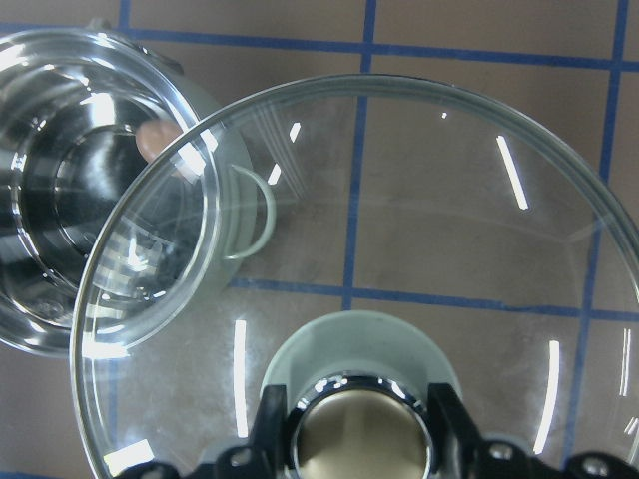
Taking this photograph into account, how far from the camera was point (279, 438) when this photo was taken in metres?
0.12

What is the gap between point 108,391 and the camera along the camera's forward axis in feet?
0.69

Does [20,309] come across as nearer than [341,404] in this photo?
No

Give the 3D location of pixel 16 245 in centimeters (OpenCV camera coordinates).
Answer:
(-27.2, 0.8, 40.4)

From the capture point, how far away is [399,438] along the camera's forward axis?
128mm

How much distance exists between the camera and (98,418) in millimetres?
202

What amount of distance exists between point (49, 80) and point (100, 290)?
0.29 m

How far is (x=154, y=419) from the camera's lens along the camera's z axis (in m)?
0.22

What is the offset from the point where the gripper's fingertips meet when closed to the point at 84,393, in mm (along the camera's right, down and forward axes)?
(-116, 8, 40)

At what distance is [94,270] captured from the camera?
0.20 m

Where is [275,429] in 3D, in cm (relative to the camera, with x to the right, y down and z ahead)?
(-1.4, 5.3, 12.6)

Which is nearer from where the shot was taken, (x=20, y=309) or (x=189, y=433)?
(x=189, y=433)

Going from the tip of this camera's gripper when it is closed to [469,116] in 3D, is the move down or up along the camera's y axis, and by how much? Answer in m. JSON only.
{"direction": "up", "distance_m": 0.109}

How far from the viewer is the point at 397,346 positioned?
152mm

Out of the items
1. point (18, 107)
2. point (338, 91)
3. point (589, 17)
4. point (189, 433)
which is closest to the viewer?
point (338, 91)

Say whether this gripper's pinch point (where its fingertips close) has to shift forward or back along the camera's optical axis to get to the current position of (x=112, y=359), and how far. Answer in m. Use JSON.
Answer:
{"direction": "forward", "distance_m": 0.053}

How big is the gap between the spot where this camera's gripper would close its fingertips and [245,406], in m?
0.11

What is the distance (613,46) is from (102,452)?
0.51 meters

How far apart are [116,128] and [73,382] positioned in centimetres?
28.7

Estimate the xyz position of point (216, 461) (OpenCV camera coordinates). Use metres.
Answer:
(-0.026, 0.053, 0.109)

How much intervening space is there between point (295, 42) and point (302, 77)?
33mm

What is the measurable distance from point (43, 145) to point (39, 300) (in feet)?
0.48

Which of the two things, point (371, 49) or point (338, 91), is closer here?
point (338, 91)

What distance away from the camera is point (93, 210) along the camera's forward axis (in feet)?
1.42

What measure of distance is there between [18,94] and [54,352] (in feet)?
0.74

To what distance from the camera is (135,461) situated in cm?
20.9

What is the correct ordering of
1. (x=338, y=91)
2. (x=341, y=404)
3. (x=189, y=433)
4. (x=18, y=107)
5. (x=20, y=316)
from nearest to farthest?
1. (x=341, y=404)
2. (x=338, y=91)
3. (x=189, y=433)
4. (x=20, y=316)
5. (x=18, y=107)
